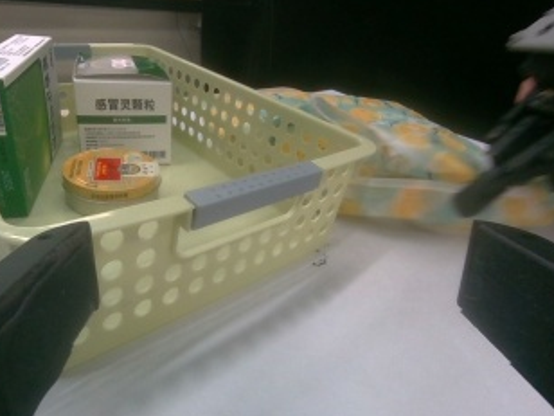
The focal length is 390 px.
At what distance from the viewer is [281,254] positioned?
241 millimetres

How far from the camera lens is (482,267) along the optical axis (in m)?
0.09

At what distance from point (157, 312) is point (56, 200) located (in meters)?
0.14

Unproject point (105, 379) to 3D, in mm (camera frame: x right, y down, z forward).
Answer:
(-77, 76, 166)

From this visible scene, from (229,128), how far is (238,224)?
0.312ft

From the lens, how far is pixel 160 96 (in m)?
0.31

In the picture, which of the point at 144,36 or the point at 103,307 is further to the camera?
the point at 144,36

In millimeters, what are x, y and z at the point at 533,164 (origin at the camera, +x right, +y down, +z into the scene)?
(179, -30, 291)

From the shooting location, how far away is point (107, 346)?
174mm

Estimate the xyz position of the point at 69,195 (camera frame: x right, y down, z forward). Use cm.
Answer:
(-14.6, -0.9, 26.0)

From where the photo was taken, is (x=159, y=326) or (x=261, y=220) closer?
(x=159, y=326)

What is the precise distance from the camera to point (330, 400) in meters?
0.18

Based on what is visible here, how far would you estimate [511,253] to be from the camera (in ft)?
0.27

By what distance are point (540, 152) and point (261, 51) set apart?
135.0 centimetres

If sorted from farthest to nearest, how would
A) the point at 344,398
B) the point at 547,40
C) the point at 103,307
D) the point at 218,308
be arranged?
1. the point at 547,40
2. the point at 218,308
3. the point at 344,398
4. the point at 103,307

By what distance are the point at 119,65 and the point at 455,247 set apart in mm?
319

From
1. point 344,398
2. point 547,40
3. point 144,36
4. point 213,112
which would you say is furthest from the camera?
point 144,36

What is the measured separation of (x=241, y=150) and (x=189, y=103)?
3.20 inches

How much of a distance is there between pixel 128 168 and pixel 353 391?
0.692 ft

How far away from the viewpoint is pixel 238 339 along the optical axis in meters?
0.20

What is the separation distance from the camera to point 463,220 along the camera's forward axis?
1.032 feet

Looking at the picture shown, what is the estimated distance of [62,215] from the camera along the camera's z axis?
0.26m

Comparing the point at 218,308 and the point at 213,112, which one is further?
the point at 213,112
